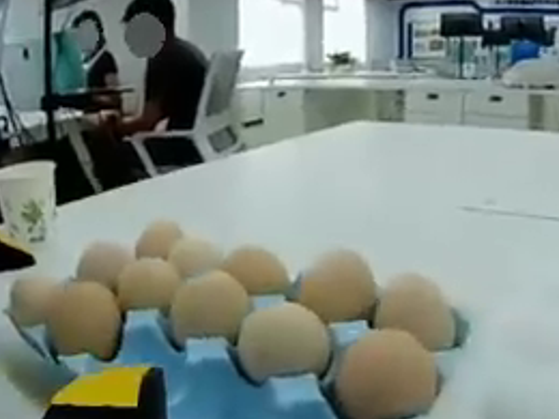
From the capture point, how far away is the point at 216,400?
0.183m

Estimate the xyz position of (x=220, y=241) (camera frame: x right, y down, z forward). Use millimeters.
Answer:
(-58, 31, 436)

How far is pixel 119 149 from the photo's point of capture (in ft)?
6.821

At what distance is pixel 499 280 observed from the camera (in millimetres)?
307

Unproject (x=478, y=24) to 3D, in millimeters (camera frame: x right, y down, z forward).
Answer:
(2341, -2238, 4767)

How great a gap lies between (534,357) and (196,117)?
1931 millimetres

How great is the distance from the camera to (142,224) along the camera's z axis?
1.641 feet

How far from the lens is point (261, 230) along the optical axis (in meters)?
0.458

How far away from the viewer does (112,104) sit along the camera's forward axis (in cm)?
212.9

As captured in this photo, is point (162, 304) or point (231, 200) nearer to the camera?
point (162, 304)

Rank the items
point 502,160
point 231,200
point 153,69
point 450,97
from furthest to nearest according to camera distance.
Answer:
point 450,97
point 153,69
point 502,160
point 231,200

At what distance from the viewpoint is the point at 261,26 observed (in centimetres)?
535.5

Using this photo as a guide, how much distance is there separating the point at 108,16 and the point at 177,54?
3373 millimetres

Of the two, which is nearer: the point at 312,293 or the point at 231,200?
the point at 312,293

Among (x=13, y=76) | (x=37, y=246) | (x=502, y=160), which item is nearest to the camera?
(x=37, y=246)

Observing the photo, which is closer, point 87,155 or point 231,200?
point 231,200

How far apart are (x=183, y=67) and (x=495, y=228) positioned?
1789 millimetres

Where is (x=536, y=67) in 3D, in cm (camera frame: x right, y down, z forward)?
(162.0, -90.3, 246.2)

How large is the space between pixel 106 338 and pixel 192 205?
1.160 ft

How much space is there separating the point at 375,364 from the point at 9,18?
4.985 m

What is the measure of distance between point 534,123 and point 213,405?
2.851 m

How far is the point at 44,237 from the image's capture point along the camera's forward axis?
41.6cm

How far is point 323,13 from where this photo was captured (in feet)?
17.624
